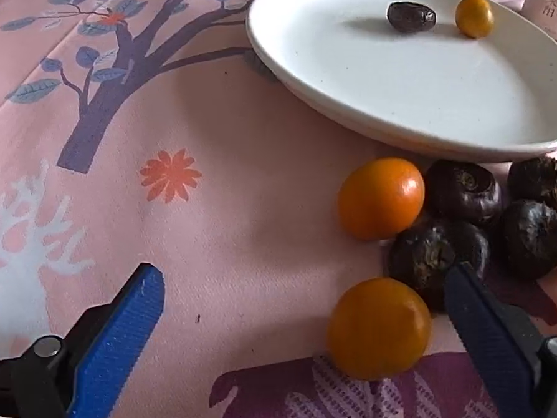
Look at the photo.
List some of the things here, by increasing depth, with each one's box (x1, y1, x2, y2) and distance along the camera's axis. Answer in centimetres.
- small orange fruit: [327, 278, 431, 381], 11.6 cm
- small orange fruit: [337, 158, 425, 240], 15.3 cm

